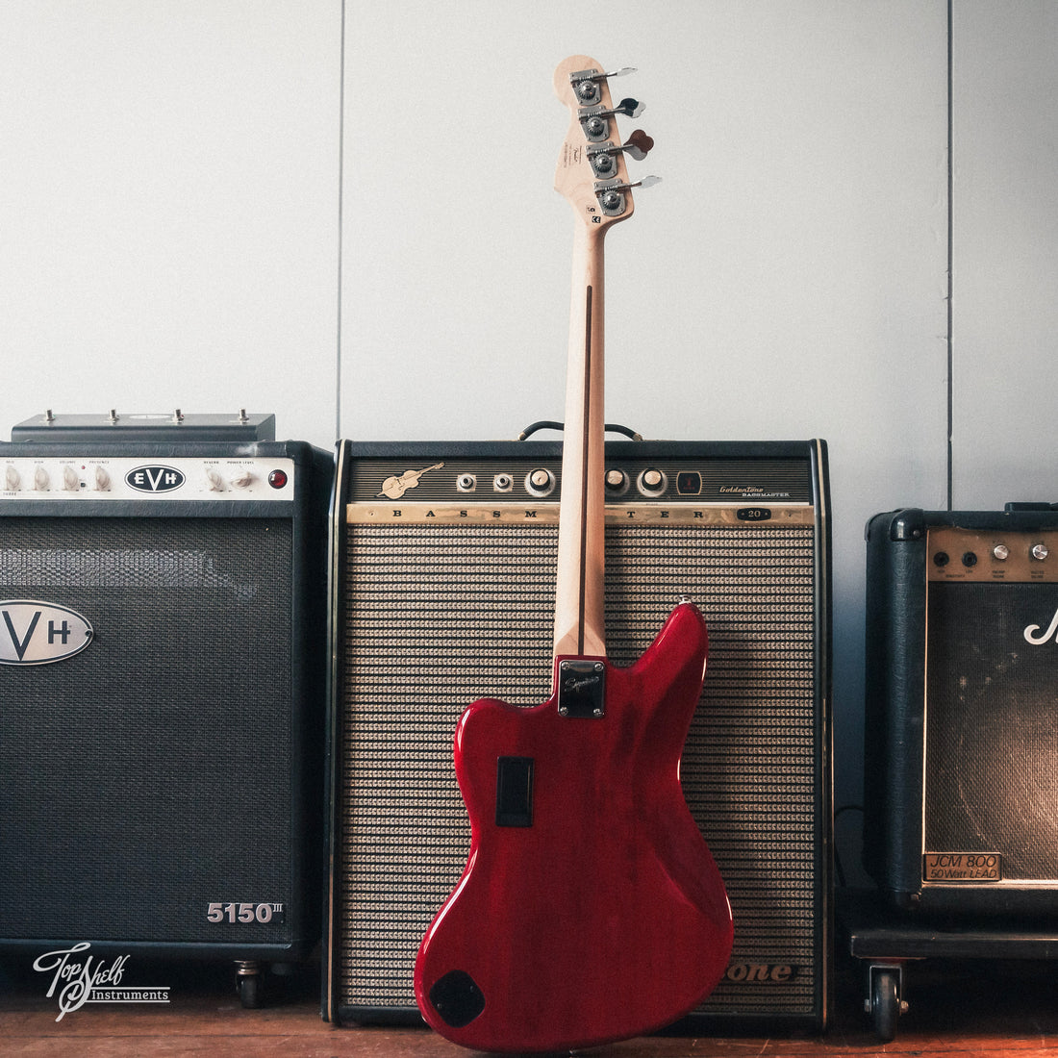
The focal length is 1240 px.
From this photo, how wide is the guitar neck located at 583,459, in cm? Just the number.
4.5
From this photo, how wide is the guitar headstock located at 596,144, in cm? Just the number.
10.8
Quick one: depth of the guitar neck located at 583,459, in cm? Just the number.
145.9
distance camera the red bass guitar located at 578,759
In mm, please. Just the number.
1395
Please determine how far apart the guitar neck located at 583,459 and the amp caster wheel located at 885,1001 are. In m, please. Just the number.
0.727
